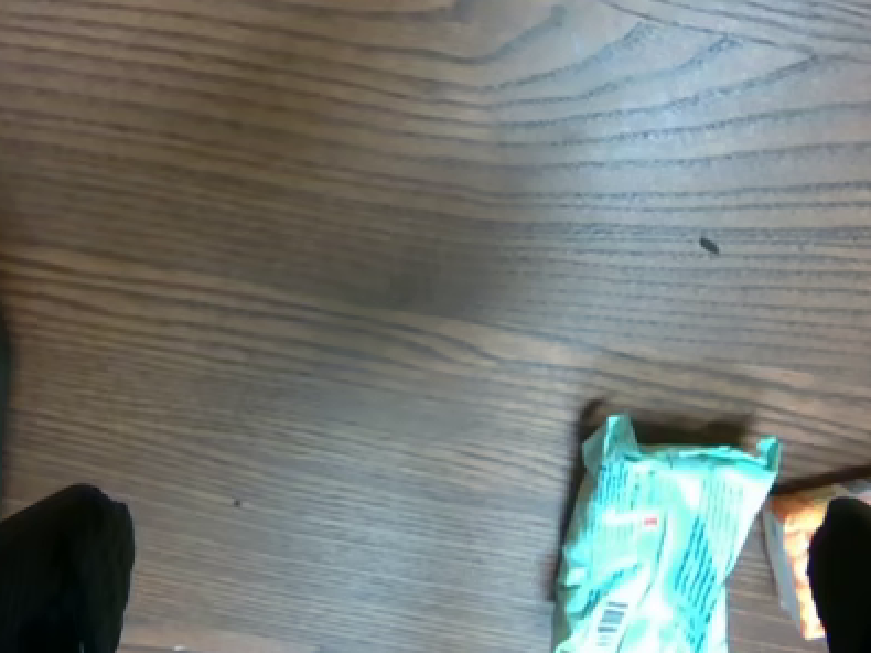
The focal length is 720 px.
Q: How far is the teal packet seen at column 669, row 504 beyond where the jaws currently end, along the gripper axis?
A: The along-axis distance from the fingertips to the teal packet seen at column 669, row 504 works out to 134 mm.
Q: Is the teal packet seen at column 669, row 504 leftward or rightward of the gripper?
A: To center on the teal packet seen at column 669, row 504, the arm must translate right.
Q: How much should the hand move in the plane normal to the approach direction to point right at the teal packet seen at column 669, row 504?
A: The in-plane displacement from the gripper axis to the teal packet seen at column 669, row 504 amounts to 78 mm to the right and 123 mm down.
